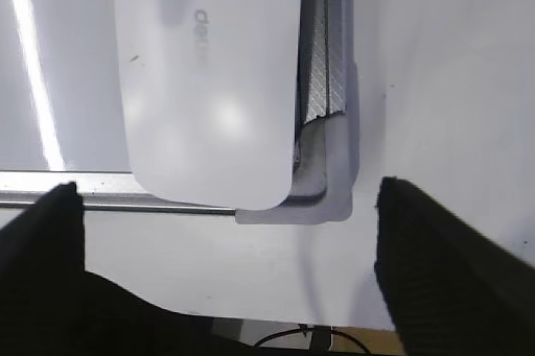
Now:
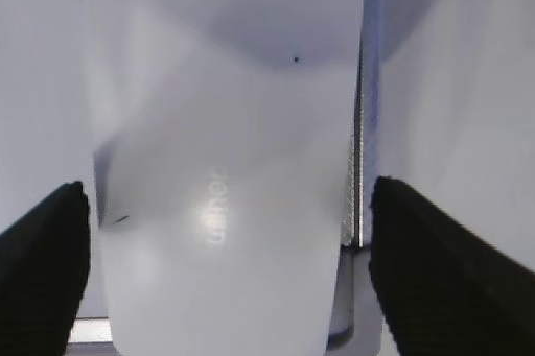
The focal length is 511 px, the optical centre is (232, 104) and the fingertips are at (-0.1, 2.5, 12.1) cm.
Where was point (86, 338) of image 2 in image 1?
[123, 189]
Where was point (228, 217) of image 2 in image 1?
[208, 54]
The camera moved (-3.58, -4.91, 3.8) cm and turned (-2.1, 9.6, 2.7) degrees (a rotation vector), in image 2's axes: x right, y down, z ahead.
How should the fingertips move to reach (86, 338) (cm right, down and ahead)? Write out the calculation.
In image 1: (123, 189)
Lens distortion: small
Corrected for the turn = (123, 189) rotated by (2.1, -9.6, -2.7) degrees = (34, 181)
Parallax in y = 181 - 338 = -157 px
Pixels from centre = 181 - 104 = 77 px
Depth = (focal length * move down - pixels from centre * move ahead) / parallax = (511 * (-4.91) - 77 * 3.8) / (-157) = (-2509.01 - 292.6) / (-157) = -2801.61 / (-157) = 17.8 cm
Right of the camera = (x - centre x) * depth / focal length = (86 - 232) * 17.8 / 511 = -5.1 cm
Down from the camera = (y - centre y) * depth / focal length = (338 - 104) * 17.8 / 511 = 8.2 cm
From the fingertips = (right, down, depth) - fingertips = (-5.1, 8.2, 17.8) - (-0.1, 2.5, 12.1) = (-5.0, 5.7, 5.7) cm
Between the fingers? no
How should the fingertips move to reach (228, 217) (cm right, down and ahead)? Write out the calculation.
In image 1: (208, 54)
Lens distortion: small
Corrected for the turn = (208, 54) rotated by (2.1, -9.6, -2.7) degrees = (118, 37)
Parallax in y = 37 - 217 = -180 px
Pixels from centre = 37 - 104 = -67 px
Depth = (focal length * move down - pixels from centre * move ahead) / parallax = (511 * (-4.91) - (-67) * 3.8) / (-180) = (-2509.01 - (-254.6)) / (-180) = -2254.41 / (-180) = 12.5 cm
Right of the camera = (x - centre x) * depth / focal length = (228 - 232) * 12.5 / 511 = -0.1 cm
Down from the camera = (y - centre y) * depth / focal length = (217 - 104) * 12.5 / 511 = 2.8 cm
From the fingertips = (right, down, depth) - fingertips = (-0.1, 2.8, 12.5) - (-0.1, 2.5, 12.1) = (0.0, 0.3, 0.4) cm
Between the fingers? yes
